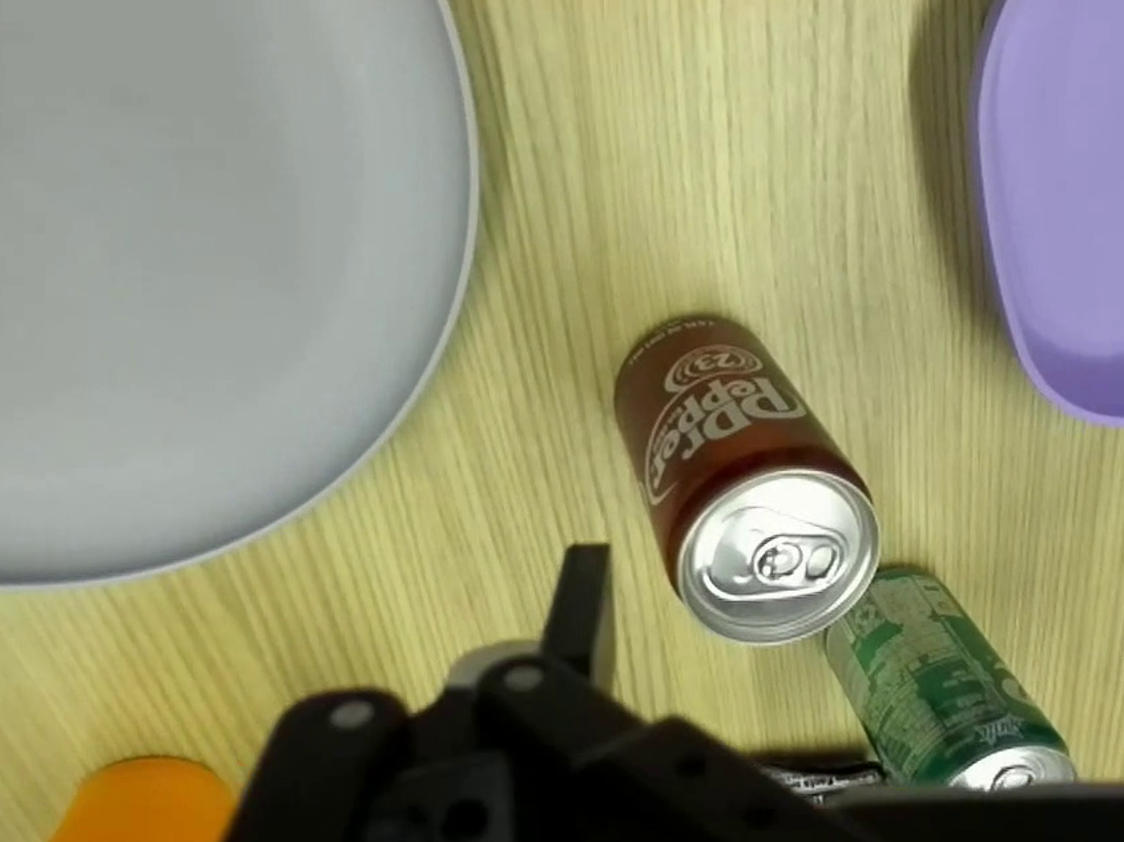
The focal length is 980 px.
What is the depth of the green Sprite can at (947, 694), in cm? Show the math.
True size ≈ 5.5 cm
Opposite edges: (874, 750), (998, 656)
Apparent size = √((998 - 874)² + (750 - 656)²) = 156 px
Distance = focal length · true size / apparent size = 980 · 5.5 / 156 = 34.6 cm
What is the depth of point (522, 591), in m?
0.365
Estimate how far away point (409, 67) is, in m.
0.268
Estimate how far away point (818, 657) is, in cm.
41.2
